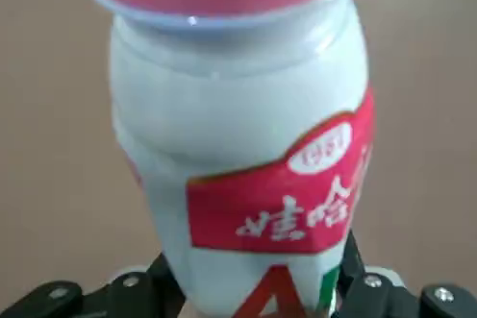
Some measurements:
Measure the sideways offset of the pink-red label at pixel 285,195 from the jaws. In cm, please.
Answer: It's 1.0 centimetres to the right.
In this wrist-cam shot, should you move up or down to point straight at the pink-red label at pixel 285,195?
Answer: Nudge it up.
